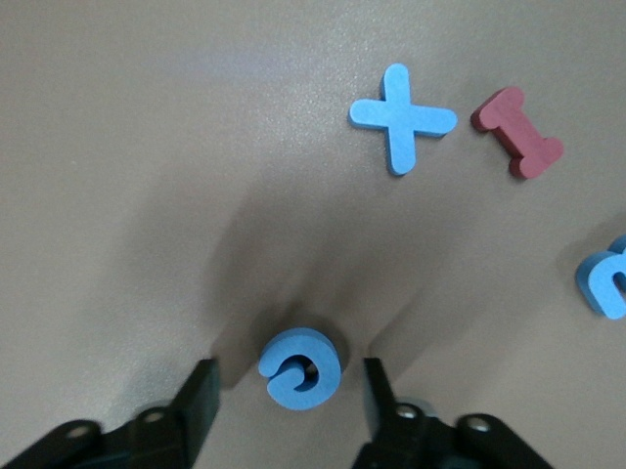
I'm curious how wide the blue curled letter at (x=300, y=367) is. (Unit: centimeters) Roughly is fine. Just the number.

3

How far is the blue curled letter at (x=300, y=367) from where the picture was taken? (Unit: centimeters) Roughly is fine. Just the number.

15

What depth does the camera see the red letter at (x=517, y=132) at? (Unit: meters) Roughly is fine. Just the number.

0.13

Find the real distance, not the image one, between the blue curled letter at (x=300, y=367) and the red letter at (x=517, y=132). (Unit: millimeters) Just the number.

120

